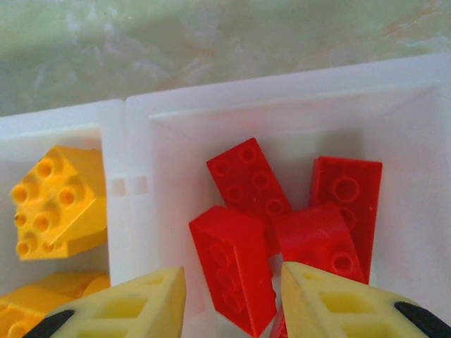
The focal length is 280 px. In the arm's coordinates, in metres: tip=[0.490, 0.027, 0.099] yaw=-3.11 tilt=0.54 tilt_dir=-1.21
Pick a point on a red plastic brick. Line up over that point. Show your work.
Red plastic brick: pixel (227, 236)
Going straight down, the gripper lands at: (245, 256)
Offset right in the picture ≈ -0.008 m
Offset up in the picture ≈ 0.008 m
Picture right, in the arm's axes = (cos(yaw), sin(yaw)) = (cos(-3.11), sin(-3.11)) = (-1.000, -0.032)
Picture up, in the arm's axes = (-sin(yaw), cos(yaw)) = (0.032, -1.000)
Move = offset right × picture right + offset up × picture up = -0.008 × (-1.000, -0.032) + 0.008 × (0.032, -1.000) = (0.008, -0.008) m
New position = tip + move = (0.490, 0.027) + (0.008, -0.008) = (0.498, 0.019) m
Length of the move = √(0.008² + (-0.008)²) = 0.011 m
Lined up before the move (within 0.02 m)? 0.011 < 0.02, so yes
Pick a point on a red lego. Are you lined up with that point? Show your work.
Red lego: pixel (345, 182)
Going straight down, the gripper lands at: (245, 256)
Offset right in the picture ≈ 0.049 m
Offset up in the picture ≈ 0.031 m
Picture right, in the arm's axes = (cos(yaw), sin(yaw)) = (cos(-3.11), sin(-3.11)) = (-1.000, -0.032)
Picture up, in the arm's axes = (-sin(yaw), cos(yaw)) = (0.032, -1.000)
Move = offset right × picture right + offset up × picture up = 0.049 × (-1.000, -0.032) + 0.031 × (0.032, -1.000) = (-0.048, -0.033) m
New position = tip + move = (0.490, 0.027) + (-0.048, -0.033) = (0.442, -0.006) m
Length of the move = √((-0.048)² + (-0.033)²) = 0.058 m
Lined up (within 0.02 m)? 0.058 ≥ 0.02, so no
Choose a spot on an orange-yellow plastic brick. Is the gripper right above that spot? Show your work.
Orange-yellow plastic brick: pixel (60, 198)
Going straight down, the gripper lands at: (245, 256)
Offset right in the picture ≈ -0.073 m
Offset up in the picture ≈ 0.027 m
Picture right, in the arm's axes = (cos(yaw), sin(yaw)) = (cos(-3.11), sin(-3.11)) = (-1.000, -0.032)
Picture up, in the arm's axes = (-sin(yaw), cos(yaw)) = (0.032, -1.000)
Move = offset right × picture right + offset up × picture up = -0.073 × (-1.000, -0.032) + 0.027 × (0.032, -1.000) = (0.074, -0.025) m
New position = tip + move = (0.490, 0.027) + (0.074, -0.025) = (0.564, 0.002) m
Length of the move = √(0.074² + (-0.025)²) = 0.078 m
Lined up (within 0.02 m)? 0.078 ≥ 0.02, so no
